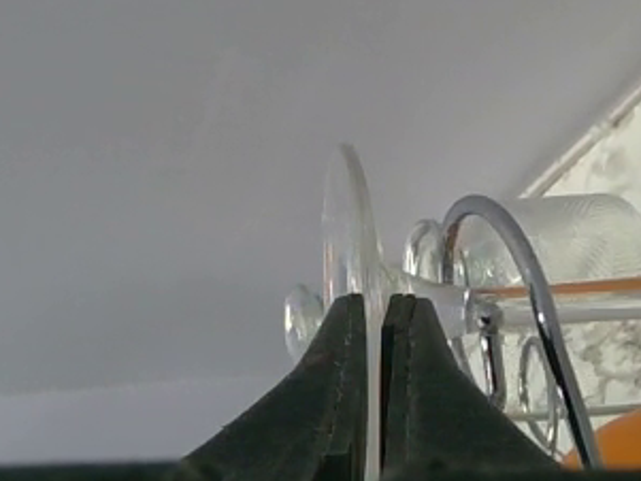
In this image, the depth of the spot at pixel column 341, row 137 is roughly 65.1 centimetres.
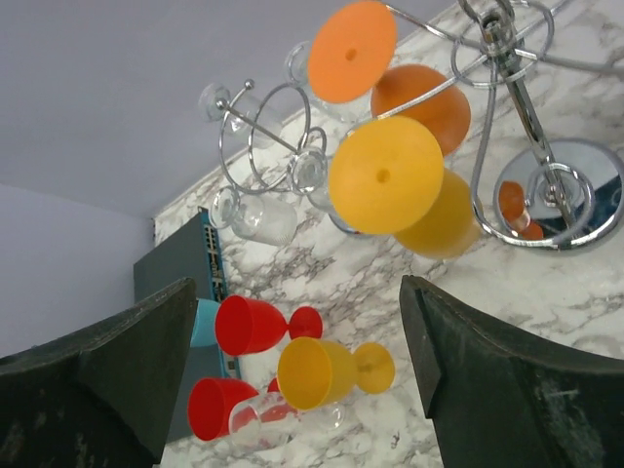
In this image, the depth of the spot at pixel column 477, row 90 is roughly 56.9 centimetres.
